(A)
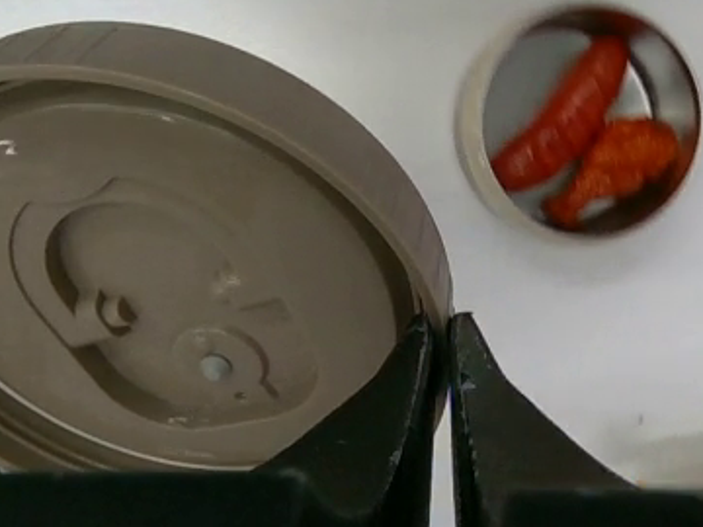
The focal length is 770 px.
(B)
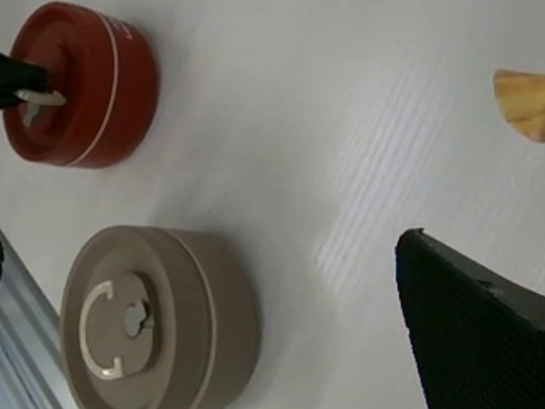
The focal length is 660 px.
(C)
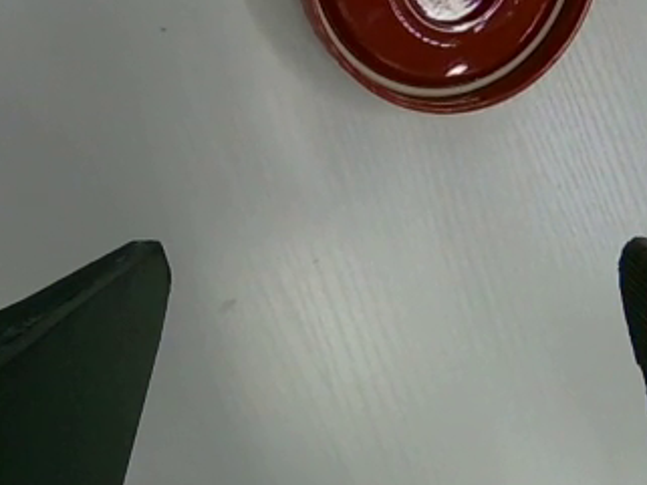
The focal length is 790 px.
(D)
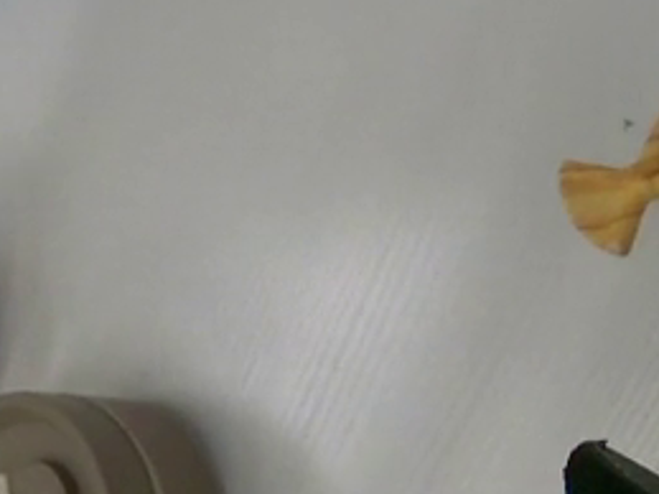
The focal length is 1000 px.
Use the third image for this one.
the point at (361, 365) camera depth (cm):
32
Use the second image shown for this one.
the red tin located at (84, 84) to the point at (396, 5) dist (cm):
21
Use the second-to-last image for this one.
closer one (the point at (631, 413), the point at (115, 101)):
point at (115, 101)
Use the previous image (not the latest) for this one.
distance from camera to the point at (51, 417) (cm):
11
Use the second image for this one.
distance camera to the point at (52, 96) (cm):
43
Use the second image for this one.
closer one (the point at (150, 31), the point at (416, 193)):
point at (416, 193)
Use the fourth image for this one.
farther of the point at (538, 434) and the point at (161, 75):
point at (161, 75)
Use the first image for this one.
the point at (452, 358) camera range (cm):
12
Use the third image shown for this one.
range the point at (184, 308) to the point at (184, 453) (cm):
6
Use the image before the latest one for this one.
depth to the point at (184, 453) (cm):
32
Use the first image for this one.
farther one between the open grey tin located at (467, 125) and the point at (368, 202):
open grey tin located at (467, 125)
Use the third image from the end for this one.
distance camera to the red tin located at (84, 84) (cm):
42
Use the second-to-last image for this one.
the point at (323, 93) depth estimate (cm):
30
